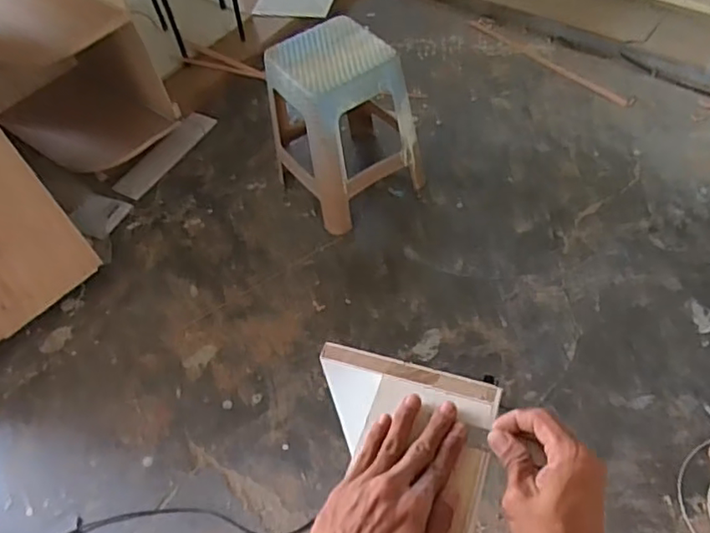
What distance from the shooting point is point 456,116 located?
1918 millimetres

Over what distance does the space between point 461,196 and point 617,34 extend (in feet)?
2.925

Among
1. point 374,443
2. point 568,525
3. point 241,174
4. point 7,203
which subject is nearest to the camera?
point 568,525

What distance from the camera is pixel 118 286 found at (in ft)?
5.537

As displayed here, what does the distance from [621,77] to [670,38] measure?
220 mm

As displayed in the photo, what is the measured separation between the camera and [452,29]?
2.200 metres

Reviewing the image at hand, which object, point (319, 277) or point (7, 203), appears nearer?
point (7, 203)

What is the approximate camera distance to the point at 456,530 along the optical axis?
0.448m

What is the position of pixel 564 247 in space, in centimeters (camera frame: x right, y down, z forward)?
(57.1, -5.2, 162.8)

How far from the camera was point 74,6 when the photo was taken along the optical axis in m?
1.765

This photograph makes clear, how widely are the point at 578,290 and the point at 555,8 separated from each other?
116.0 centimetres

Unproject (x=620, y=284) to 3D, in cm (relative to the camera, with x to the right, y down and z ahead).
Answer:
(69.0, 4.8, 154.7)

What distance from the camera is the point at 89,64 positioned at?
1.814 metres

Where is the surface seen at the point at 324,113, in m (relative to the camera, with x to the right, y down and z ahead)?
(-0.074, -0.373, 1.494)

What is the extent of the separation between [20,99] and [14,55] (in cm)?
11.8

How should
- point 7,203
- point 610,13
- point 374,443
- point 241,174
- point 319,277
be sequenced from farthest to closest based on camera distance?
1. point 610,13
2. point 241,174
3. point 319,277
4. point 7,203
5. point 374,443

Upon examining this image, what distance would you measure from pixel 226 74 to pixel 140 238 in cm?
66.2

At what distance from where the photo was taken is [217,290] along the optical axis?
166.0cm

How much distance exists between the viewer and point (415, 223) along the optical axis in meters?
1.735

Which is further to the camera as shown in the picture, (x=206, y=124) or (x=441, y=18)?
(x=441, y=18)

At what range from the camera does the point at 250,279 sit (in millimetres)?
1680

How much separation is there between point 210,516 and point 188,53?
57.96 inches

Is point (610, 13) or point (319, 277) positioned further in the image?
point (610, 13)
